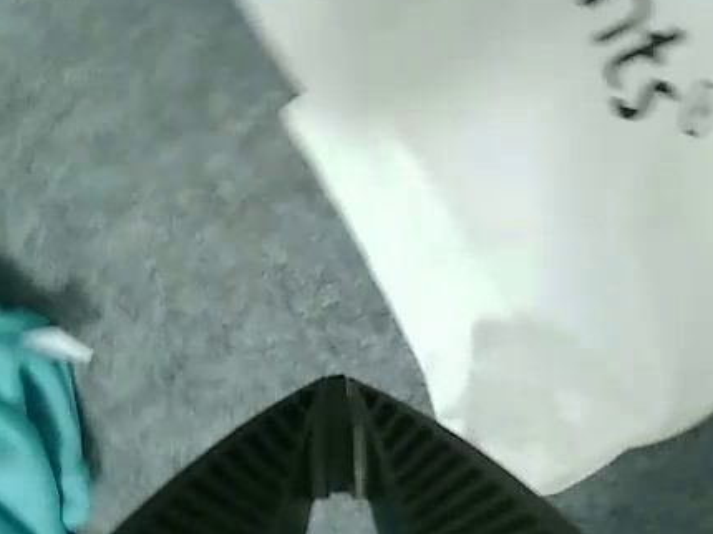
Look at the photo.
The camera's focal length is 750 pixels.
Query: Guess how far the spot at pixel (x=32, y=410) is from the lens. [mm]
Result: Roughly 206 mm.
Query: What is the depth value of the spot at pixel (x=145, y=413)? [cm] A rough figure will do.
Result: Roughly 22 cm.
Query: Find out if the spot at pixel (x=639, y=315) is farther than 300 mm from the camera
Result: Nope.
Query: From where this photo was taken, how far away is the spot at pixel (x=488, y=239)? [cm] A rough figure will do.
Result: Roughly 19 cm.
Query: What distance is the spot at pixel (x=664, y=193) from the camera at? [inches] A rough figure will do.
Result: Roughly 7 in.
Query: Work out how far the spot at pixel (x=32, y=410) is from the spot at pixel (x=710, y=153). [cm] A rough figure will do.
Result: Roughly 19 cm.
